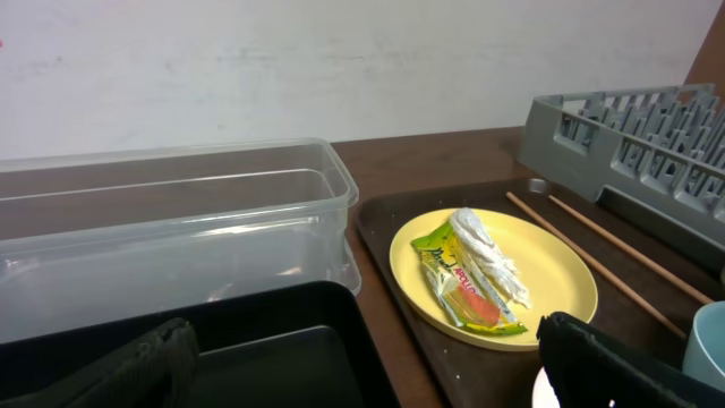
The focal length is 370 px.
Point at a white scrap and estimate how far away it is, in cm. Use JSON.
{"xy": [496, 265], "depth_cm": 34.3}
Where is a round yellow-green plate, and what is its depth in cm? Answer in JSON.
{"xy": [557, 278], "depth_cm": 35.1}
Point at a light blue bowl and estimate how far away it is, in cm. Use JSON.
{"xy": [704, 364], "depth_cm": 23.7}
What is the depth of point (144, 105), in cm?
50.6
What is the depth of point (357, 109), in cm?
61.3
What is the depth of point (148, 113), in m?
0.512
